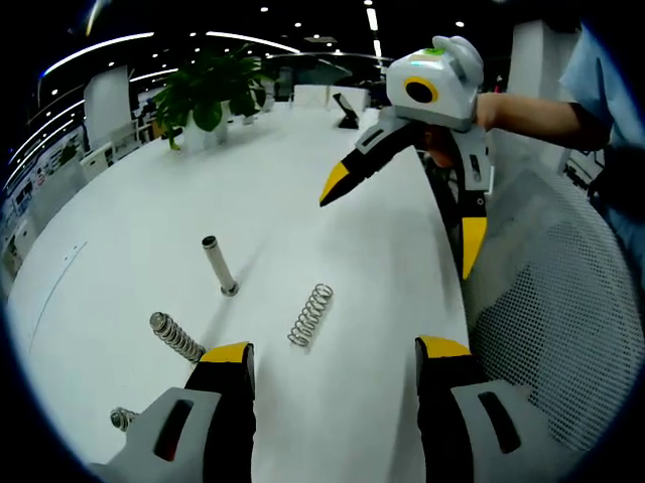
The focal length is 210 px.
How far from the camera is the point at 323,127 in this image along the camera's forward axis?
0.669 m

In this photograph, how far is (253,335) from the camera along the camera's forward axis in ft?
0.487

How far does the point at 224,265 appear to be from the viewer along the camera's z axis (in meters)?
0.156

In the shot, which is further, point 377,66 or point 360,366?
point 377,66

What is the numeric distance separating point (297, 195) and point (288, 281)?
0.153m

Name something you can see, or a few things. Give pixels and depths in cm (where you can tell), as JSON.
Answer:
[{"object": "loose spring", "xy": [310, 313], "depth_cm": 15.9}, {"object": "bare metal pin", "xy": [217, 266], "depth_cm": 14.9}, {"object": "mesh chair", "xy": [544, 333]}]

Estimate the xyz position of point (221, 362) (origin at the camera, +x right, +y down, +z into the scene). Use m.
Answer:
(-0.052, 0.055, 0.079)

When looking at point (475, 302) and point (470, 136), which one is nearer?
point (470, 136)

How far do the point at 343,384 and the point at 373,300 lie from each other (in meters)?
0.080

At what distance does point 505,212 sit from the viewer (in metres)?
0.185

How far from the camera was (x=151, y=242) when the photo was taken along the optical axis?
8.25 inches

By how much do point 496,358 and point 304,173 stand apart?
0.384 m

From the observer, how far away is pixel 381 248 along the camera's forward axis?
23.3 cm

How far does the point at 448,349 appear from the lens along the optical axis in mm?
85

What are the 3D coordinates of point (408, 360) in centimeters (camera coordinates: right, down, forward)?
(5.9, 9.0, 14.1)

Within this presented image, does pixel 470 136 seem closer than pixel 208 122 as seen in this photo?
Yes

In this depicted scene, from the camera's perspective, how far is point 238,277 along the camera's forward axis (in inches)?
7.44

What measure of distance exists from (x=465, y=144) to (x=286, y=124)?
72.3 centimetres
